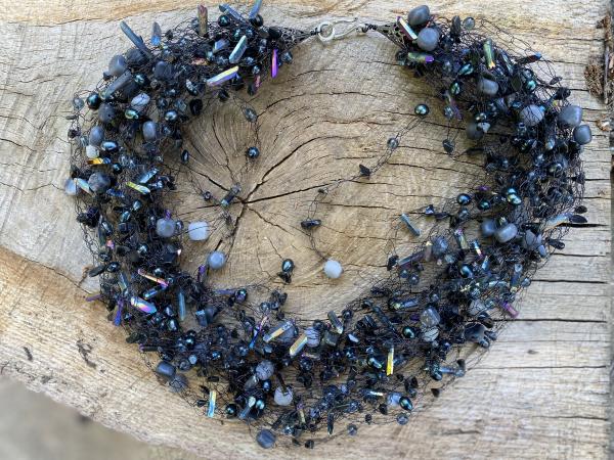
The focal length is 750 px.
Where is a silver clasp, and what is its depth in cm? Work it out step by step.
Position in the image: (332, 32)
Endpoints: (317, 33), (365, 26)
Apparent size = √((365 - 317)² + (33 - 26)²) = 49 px
Real size ≈ 2.2 cm
Distance from the camera = focal length × real size / apparent size = 750 × 2.2 / 49 = 33.7 cm
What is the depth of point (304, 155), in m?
0.343
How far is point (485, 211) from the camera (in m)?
0.334
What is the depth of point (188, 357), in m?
0.325
